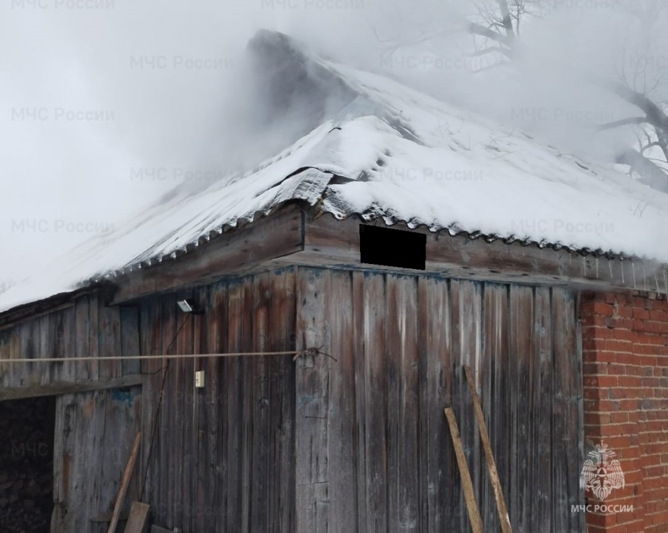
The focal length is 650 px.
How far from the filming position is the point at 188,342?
207 inches

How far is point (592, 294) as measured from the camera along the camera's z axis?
5.33m

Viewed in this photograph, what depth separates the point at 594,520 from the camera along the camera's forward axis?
5.15 meters

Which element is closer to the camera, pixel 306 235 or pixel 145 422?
pixel 306 235

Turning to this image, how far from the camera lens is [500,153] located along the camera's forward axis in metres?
5.86

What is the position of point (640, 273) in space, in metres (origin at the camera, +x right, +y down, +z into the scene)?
(2.33, 0.05, 4.96)

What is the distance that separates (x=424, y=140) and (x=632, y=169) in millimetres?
7968

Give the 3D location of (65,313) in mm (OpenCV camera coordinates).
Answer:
(-2372, 419, 5770)

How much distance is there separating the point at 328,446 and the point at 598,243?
2293 mm

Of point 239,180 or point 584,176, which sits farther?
point 584,176

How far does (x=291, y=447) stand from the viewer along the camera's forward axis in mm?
3830

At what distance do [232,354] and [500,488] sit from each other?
204cm

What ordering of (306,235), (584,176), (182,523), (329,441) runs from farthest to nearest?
(584,176), (182,523), (329,441), (306,235)

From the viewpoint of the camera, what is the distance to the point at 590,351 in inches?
209

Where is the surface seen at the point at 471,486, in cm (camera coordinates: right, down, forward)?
(92, 146, 434)

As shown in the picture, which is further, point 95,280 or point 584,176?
point 584,176

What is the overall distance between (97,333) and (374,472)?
10.1ft

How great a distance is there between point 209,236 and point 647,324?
414cm

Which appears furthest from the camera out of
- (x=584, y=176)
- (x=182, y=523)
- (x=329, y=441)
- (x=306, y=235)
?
(x=584, y=176)

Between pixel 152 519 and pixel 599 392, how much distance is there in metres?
3.86

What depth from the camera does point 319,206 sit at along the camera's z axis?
3139 millimetres

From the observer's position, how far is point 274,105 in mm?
6820

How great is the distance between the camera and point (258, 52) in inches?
294
